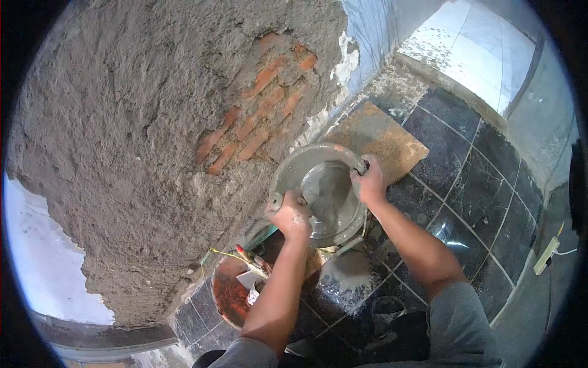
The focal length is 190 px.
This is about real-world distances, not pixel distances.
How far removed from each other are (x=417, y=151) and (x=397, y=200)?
20.4 cm

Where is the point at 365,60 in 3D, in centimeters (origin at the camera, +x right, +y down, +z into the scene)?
(29.2, -52.4, 62.4)

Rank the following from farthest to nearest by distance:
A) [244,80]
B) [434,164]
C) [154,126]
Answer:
[434,164], [244,80], [154,126]

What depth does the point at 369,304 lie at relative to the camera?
51.6cm

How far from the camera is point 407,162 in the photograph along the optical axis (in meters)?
0.59

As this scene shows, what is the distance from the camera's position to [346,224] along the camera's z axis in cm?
46.1

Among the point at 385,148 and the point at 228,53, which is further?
the point at 385,148

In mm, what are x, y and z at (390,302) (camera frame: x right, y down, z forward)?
(319, 393, 488)

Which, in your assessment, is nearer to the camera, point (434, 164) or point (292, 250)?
point (292, 250)

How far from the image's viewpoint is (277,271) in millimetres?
343

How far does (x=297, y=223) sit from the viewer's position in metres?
0.35

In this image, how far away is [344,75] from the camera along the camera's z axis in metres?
0.62

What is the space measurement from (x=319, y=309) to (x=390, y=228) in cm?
41.9

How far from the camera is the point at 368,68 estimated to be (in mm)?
674

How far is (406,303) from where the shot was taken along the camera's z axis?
0.46 meters

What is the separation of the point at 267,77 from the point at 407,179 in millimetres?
565

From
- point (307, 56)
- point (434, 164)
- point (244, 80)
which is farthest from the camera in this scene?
point (434, 164)

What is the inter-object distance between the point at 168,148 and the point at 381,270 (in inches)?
28.34

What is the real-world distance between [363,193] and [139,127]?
1.713 feet

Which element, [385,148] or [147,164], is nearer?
[147,164]

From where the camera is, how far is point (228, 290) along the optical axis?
0.59 m

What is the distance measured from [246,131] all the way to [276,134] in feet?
0.43

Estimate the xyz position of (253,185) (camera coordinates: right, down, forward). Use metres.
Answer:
(-0.154, -0.001, 0.678)
